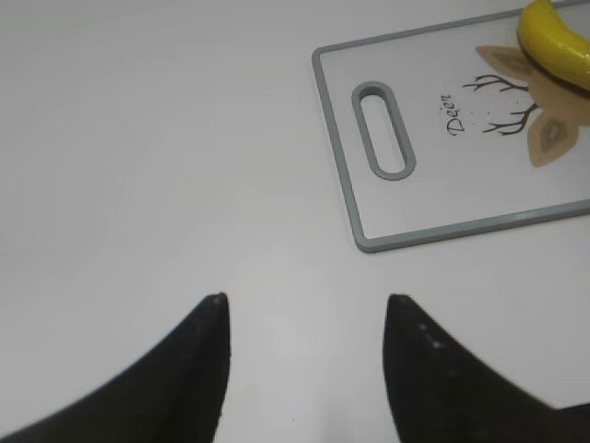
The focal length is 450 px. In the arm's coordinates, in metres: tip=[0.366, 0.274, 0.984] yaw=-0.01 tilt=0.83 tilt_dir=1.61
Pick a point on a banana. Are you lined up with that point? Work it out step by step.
Banana: pixel (562, 51)
Spot straight below the gripper: (315, 399)
Gap right in the image: about 0.217 m
Gap up in the image: about 0.280 m
Image right, in the arm's axes = (cos(yaw), sin(yaw)) = (cos(-0.01), sin(-0.01)) = (1.000, -0.010)
Image up, in the arm's axes = (-sin(yaw), cos(yaw)) = (0.010, 1.000)
Move = gap right * image right + gap up * image up = 0.217 * (1.000, -0.010) + 0.280 * (0.010, 1.000) = (0.220, 0.278) m
Target = tip + move = (0.366, 0.274) + (0.220, 0.278) = (0.586, 0.552) m
Distance to move = sqrt(0.220^2 + 0.278^2) = 0.355 m
Lined up (within 0.02 m)? 0.355 >= 0.02, so no
